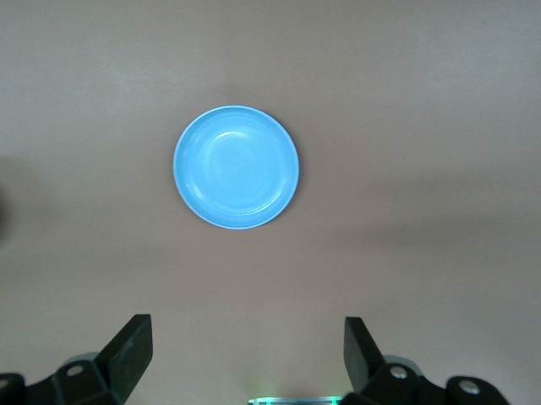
straight-line distance point (491, 347) to point (215, 41) (millimeters):
730
distance point (248, 342) to point (374, 67) (millimeters):
534
camera-to-point (374, 67) distance (millimeters):
497
point (524, 207) camera distance (millimeters):
542
3D dist point (201, 290) to point (524, 207) (millimeters):
578
point (491, 347) depth estimate (millimeters):
611
estimated depth of point (215, 41) (millimeters):
496
